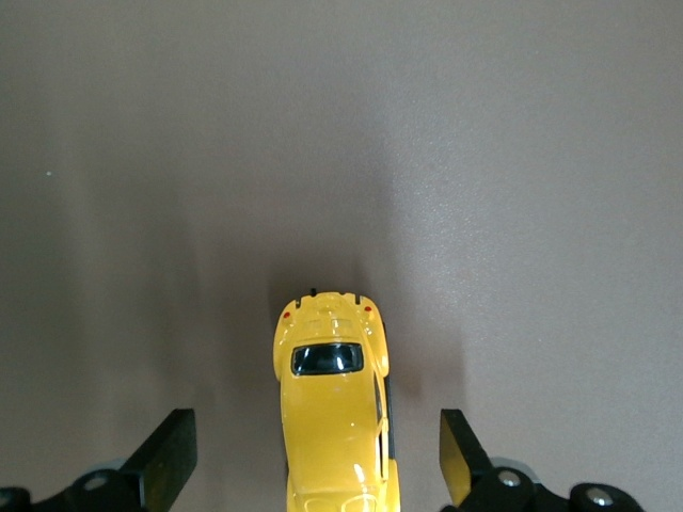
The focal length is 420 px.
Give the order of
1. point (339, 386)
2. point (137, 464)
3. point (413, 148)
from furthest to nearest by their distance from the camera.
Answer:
point (413, 148), point (339, 386), point (137, 464)

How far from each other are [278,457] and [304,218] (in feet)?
0.355

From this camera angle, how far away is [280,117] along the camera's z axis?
174mm

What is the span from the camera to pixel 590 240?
0.570 ft

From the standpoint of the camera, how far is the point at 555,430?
180mm

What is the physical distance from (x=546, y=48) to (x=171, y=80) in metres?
0.158

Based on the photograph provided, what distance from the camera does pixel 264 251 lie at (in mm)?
179

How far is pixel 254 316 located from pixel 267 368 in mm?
24

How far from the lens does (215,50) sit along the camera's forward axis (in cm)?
17.3

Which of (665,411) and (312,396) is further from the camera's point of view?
(665,411)

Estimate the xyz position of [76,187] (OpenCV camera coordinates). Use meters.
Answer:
(-0.117, -0.032, 0.179)

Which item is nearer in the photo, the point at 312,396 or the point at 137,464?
the point at 137,464

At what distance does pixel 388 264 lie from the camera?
0.178 m

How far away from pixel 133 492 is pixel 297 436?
5.9 centimetres

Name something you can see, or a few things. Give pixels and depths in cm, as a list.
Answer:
- yellow beetle car (336, 411): 15.2 cm

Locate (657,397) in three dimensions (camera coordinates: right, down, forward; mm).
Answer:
(135, 59, 177)

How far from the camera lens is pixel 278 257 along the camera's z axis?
179 mm

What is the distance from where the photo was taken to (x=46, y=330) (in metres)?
0.184
